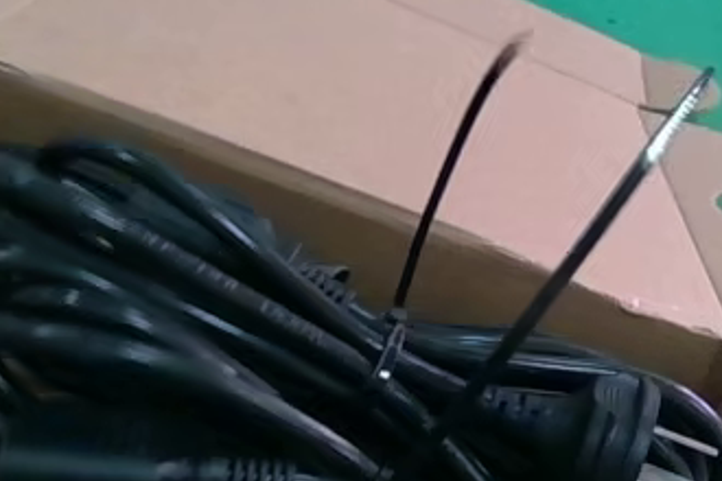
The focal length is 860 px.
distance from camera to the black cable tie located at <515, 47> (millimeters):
390
